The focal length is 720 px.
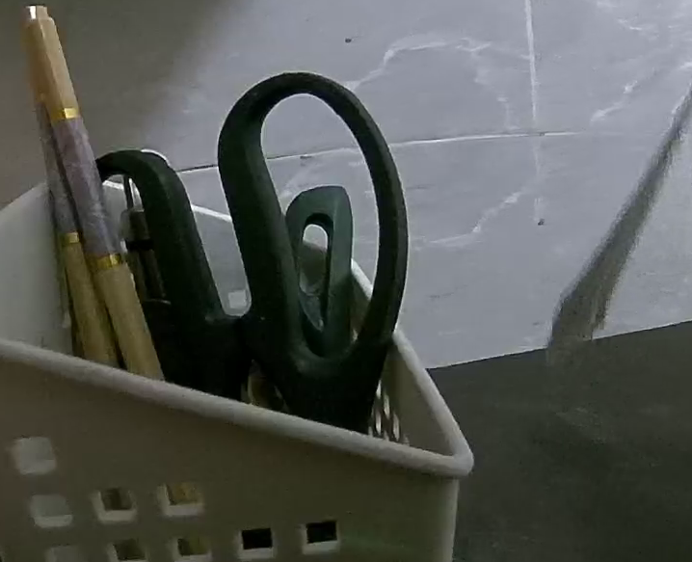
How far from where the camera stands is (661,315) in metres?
0.498

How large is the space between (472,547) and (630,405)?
16.2cm

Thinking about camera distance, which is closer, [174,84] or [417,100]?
[174,84]

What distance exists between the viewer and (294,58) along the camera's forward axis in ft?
1.226

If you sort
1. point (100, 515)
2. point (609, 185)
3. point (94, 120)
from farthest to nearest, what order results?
point (609, 185) → point (94, 120) → point (100, 515)

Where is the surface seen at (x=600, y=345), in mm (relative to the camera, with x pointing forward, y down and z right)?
(473, 39, 176)

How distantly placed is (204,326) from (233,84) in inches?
9.61

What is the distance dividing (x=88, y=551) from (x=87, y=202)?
0.087 meters

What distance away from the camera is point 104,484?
0.091 meters

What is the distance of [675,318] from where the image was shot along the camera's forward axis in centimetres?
50.4

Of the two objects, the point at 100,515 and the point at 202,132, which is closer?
the point at 100,515

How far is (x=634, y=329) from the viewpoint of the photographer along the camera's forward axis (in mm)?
494

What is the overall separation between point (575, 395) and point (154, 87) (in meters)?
0.291

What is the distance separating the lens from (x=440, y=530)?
0.326 ft

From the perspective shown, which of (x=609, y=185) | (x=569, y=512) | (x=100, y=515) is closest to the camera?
(x=100, y=515)

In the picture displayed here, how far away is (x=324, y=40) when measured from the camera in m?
0.375

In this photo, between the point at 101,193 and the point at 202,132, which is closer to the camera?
the point at 101,193

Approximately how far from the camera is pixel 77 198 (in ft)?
0.513

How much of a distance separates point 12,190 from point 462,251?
0.853 ft

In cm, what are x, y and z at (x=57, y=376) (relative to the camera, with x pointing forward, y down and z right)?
(8.6, 1.2, -3.7)

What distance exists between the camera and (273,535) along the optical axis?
0.096m

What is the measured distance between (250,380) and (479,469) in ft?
0.714

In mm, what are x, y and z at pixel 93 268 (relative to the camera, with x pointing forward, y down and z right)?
(154, -4, -56)
